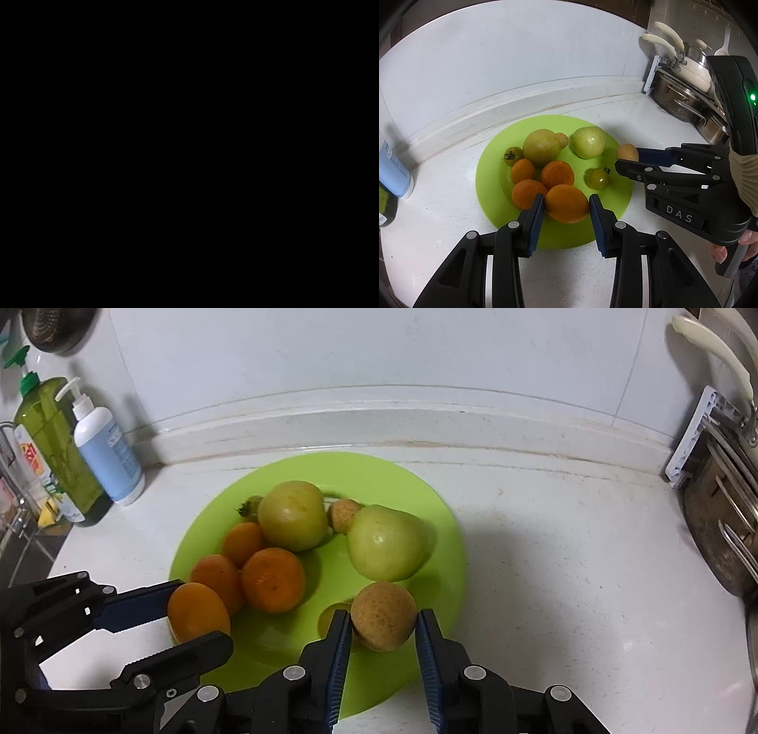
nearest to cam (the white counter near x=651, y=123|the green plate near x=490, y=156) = green plate
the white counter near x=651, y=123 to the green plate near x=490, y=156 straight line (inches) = 14.6
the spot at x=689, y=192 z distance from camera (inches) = 2.7
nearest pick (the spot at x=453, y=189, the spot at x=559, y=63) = spot at x=453, y=189
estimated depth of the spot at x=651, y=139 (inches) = 11.2
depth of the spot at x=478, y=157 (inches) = 8.5
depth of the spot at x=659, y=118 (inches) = 13.9
